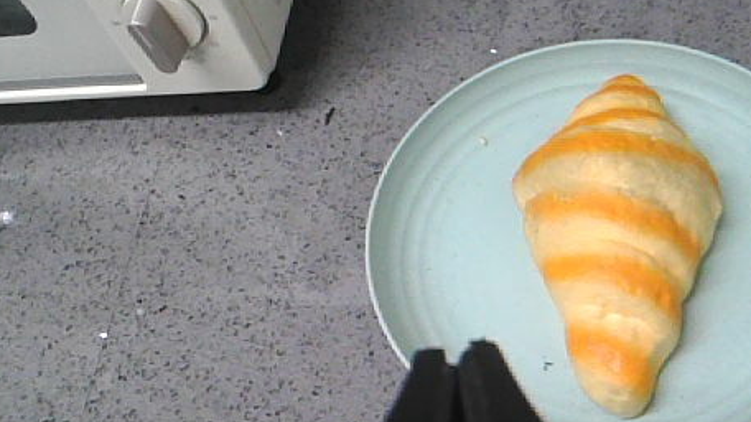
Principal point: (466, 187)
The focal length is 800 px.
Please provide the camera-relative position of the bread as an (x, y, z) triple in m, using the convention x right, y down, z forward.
[0.058, 0.004, 0.308]
